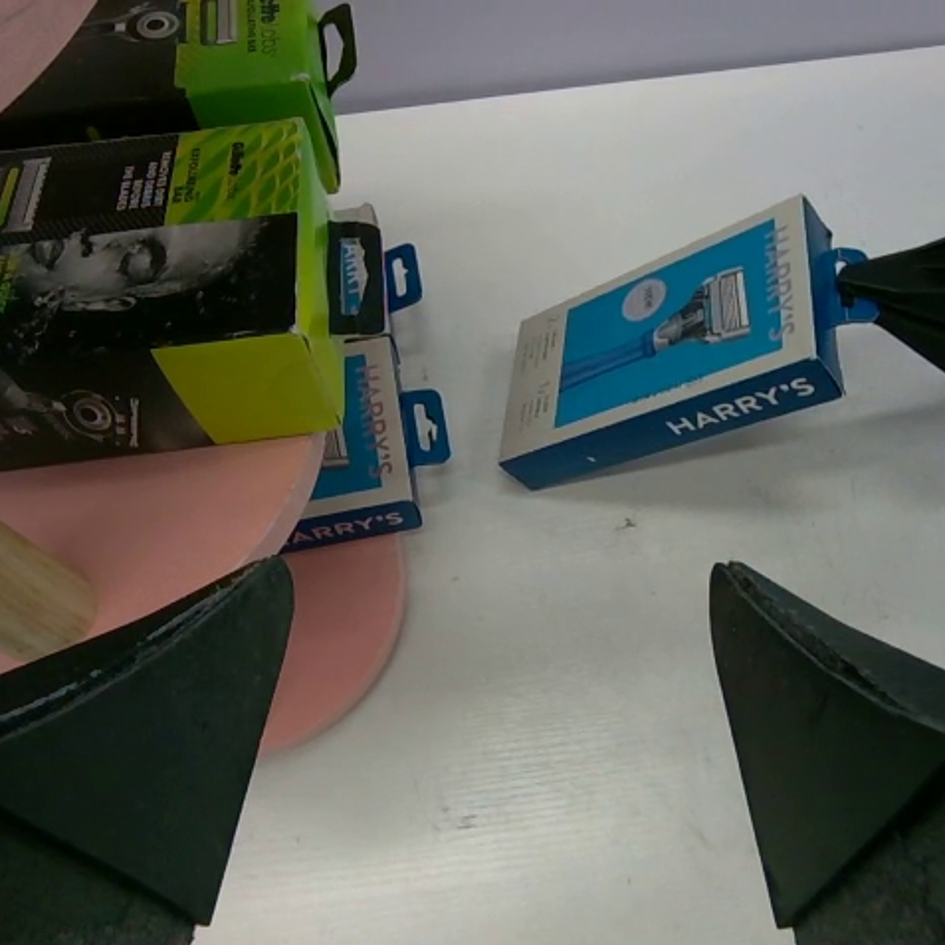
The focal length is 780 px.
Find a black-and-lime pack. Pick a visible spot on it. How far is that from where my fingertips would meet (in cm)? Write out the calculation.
Where the fingertips would meet: pixel (502, 574), depth ≈ 14.9 cm
Black-and-lime pack: pixel (111, 298), depth ≈ 23.3 cm
Forward = object depth − fingertip depth = 23.3 − 14.9 = 8.4 cm
Right of the fingertips ≈ -12.1 cm
Down from the fingertips ≈ -7.3 cm
Straight-line distance = √(forward² + right² + down²) = √(8.4² + (-12.1)² + (-7.3)²) = 16.4 cm
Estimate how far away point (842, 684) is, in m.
0.087
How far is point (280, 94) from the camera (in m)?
0.287
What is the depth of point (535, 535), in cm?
46.5
